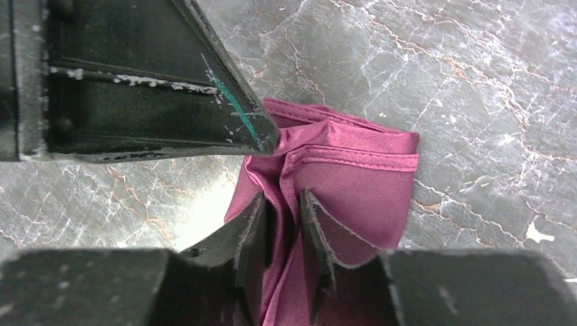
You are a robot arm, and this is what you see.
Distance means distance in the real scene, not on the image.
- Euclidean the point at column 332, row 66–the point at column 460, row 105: 7.0 cm.
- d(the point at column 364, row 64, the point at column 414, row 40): 2.8 cm.
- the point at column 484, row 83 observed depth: 14.6 cm.
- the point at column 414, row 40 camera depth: 15.6 cm.
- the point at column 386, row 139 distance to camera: 14.5 cm.
